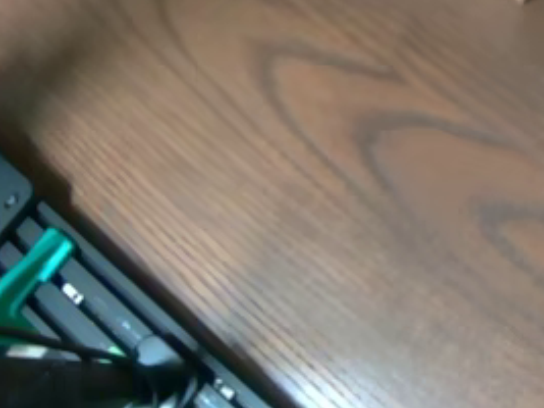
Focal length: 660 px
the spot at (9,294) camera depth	0.44 m
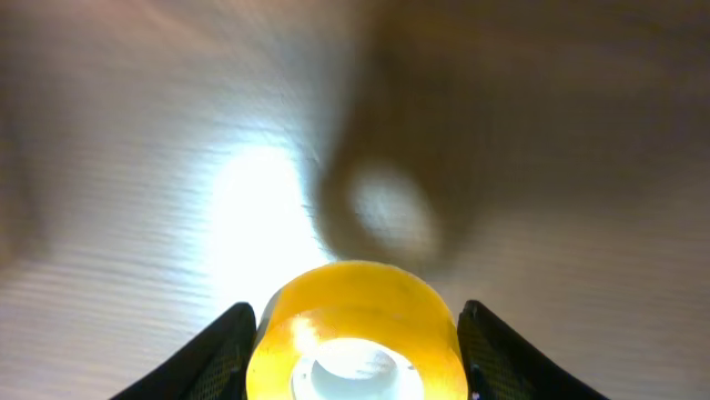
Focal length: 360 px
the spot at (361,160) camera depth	0.12 m
